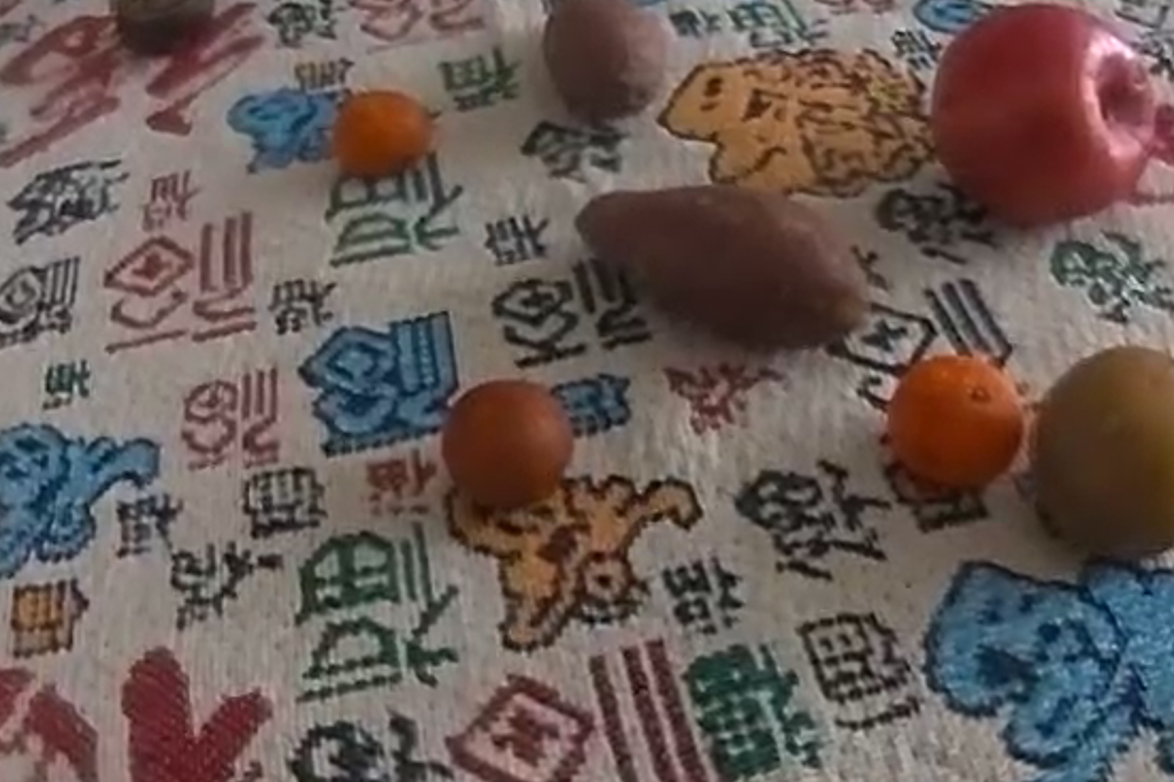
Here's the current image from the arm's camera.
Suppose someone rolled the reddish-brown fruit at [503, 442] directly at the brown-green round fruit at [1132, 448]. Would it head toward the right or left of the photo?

right

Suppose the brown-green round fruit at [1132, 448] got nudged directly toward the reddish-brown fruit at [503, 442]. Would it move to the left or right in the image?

left

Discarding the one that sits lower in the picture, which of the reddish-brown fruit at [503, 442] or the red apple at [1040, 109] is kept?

the red apple

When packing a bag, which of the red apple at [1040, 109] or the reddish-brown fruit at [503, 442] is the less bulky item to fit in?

the reddish-brown fruit

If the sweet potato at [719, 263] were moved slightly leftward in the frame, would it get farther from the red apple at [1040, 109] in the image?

yes

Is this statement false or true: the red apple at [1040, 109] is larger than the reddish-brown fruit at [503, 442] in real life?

true

